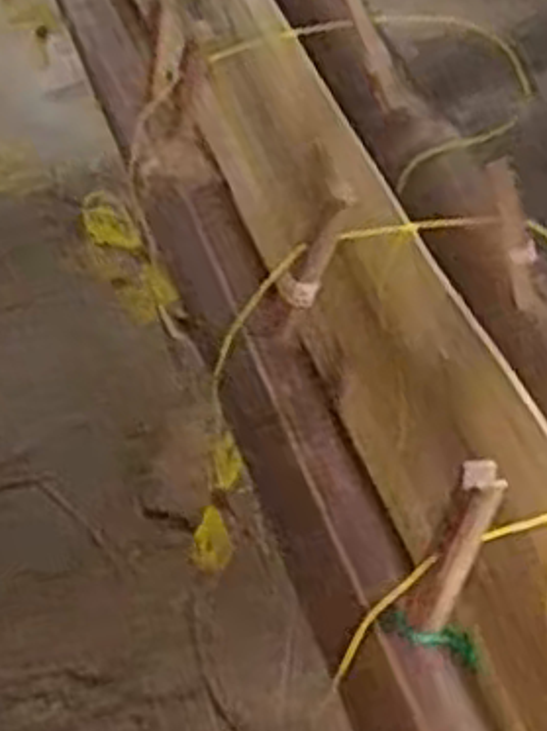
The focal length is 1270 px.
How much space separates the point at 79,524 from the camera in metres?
1.663

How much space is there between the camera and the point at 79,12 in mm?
879

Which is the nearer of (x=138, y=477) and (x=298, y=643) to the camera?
(x=298, y=643)

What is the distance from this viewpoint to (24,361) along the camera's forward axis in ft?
6.058

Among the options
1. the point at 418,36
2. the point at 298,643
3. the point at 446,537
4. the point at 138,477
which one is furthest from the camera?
the point at 418,36

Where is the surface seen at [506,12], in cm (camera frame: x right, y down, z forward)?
(43.1, -64.9, 238.1)

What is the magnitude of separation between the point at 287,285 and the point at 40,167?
4.893 ft

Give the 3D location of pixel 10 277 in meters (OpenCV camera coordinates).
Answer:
(-0.388, -0.129, 1.906)

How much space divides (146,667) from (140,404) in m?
0.380

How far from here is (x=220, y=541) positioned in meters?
0.675

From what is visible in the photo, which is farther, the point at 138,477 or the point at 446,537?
the point at 138,477

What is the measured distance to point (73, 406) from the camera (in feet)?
5.845

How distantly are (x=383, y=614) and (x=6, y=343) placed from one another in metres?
1.462

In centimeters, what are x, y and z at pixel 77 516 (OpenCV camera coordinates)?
(-25.7, 19.8, 166.8)

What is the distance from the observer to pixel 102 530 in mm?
1655

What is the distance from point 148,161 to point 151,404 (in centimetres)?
102.3

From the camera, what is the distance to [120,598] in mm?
1584

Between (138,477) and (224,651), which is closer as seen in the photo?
(224,651)

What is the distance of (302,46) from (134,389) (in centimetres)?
108.8

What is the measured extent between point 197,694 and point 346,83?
91.7cm

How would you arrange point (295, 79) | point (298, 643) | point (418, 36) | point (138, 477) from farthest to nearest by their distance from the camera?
point (418, 36) > point (138, 477) > point (298, 643) > point (295, 79)

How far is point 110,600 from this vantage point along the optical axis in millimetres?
1580

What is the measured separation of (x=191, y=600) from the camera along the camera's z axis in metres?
1.557
